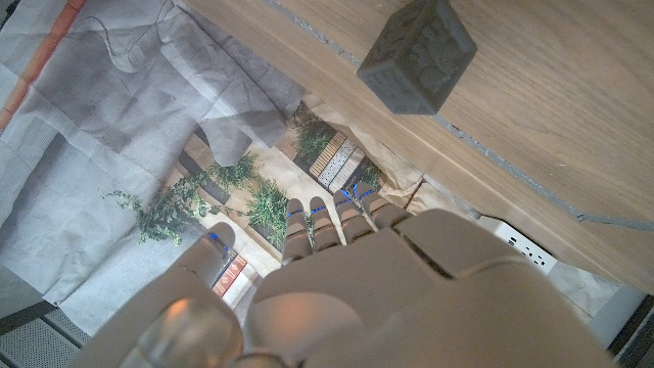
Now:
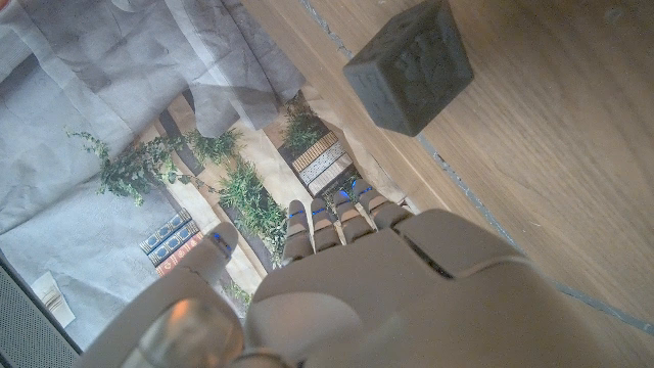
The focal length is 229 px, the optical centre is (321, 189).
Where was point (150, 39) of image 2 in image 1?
[156, 91]
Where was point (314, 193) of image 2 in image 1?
[334, 192]
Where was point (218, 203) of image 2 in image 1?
[249, 225]
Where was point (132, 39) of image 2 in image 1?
[140, 95]
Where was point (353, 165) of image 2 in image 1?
[366, 157]
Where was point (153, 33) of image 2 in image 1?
[158, 84]
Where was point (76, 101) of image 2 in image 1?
[103, 165]
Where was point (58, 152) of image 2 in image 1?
[97, 215]
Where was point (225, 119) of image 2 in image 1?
[238, 145]
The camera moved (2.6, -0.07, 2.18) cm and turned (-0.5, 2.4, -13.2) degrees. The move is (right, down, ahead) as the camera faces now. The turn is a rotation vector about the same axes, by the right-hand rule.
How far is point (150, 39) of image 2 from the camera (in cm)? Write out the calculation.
Same point in image 1: (156, 91)
Lens distortion: small, but non-square pixels can throw off triangulation
Depth ≈ 53.7 cm
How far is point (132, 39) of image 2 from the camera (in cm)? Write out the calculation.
Same point in image 1: (140, 95)
Lens distortion: small, but non-square pixels can throw off triangulation
Depth ≈ 54.0 cm
